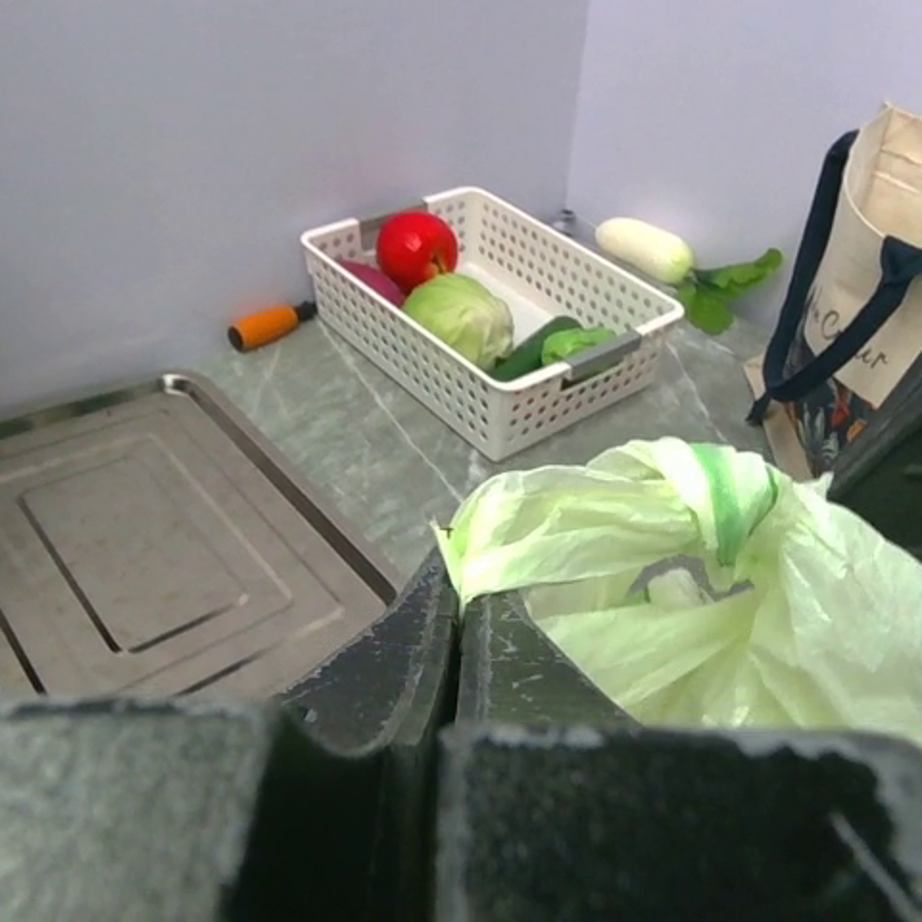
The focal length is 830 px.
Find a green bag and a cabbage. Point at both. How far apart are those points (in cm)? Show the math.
Green bag: at (755, 561), depth ≈ 15.7 cm
Cabbage: at (456, 308), depth ≈ 67.7 cm
Gap across the image ≈ 17.1 cm
Depth gap = 67.7 - 15.7 = 52.0 cm
Distance = sqrt(gap across the image^2 + depth gap^2) = sqrt(17.1^2 + 52.0^2) = 54.7 cm
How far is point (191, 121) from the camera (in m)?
0.635
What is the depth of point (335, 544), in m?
0.587
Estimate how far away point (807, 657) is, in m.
0.155
